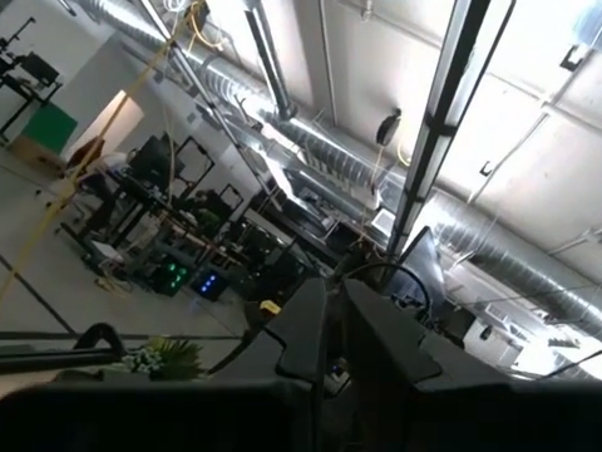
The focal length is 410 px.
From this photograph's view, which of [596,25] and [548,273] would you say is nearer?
[596,25]

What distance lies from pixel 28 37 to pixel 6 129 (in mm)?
1145

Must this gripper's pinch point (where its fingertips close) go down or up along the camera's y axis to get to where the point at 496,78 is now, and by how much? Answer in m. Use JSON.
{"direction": "up", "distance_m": 0.907}

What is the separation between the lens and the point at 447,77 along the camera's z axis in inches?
71.54

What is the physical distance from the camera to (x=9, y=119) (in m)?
4.892

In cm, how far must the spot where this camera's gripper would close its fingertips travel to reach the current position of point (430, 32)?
287.1

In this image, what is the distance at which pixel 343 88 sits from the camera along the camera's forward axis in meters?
3.760

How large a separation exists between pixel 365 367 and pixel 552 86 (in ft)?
8.857

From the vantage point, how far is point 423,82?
2995 mm

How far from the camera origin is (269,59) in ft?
12.018

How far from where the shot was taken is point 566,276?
11.910 feet

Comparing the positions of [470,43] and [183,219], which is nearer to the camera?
[470,43]

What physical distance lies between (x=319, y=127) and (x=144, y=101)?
229.6 cm

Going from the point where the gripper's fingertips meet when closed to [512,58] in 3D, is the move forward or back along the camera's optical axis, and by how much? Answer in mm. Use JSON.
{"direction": "forward", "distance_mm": 2149}

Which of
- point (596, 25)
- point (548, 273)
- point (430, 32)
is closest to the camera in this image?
point (596, 25)

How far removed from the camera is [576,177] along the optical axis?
275.3 centimetres

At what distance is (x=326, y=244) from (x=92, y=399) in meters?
5.086

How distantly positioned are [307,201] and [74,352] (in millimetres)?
4686

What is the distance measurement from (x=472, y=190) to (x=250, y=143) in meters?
2.823

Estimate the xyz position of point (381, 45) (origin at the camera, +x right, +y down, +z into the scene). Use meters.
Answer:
(0.586, -1.305, 2.941)

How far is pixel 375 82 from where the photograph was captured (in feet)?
11.041

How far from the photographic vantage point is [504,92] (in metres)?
2.518

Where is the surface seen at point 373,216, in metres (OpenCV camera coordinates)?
(0.883, -0.115, 4.984)

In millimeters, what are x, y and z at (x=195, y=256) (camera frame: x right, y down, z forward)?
(-1264, 367, 4838)

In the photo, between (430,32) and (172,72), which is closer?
(430,32)

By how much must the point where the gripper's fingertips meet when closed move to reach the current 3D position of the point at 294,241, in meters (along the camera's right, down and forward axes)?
(-0.098, 0.180, 5.066)

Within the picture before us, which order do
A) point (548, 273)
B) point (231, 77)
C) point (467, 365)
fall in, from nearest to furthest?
point (467, 365) → point (548, 273) → point (231, 77)
